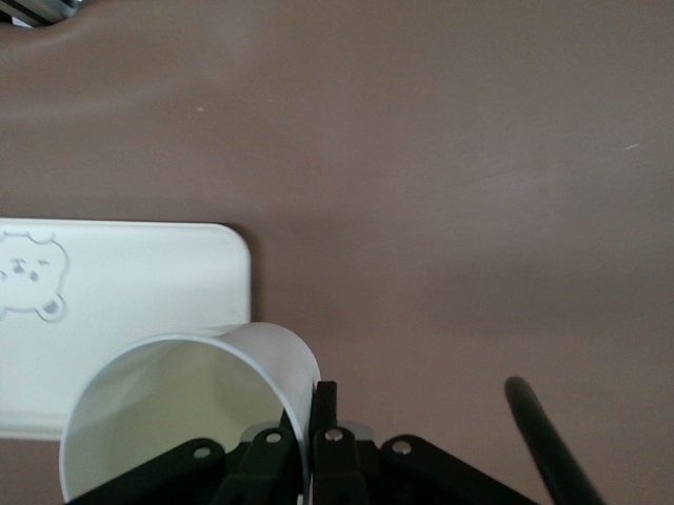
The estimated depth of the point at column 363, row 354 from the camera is 0.387 m.
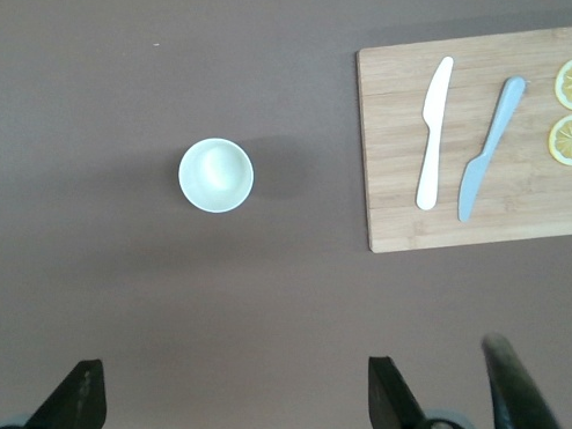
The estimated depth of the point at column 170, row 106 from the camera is 0.519 m.
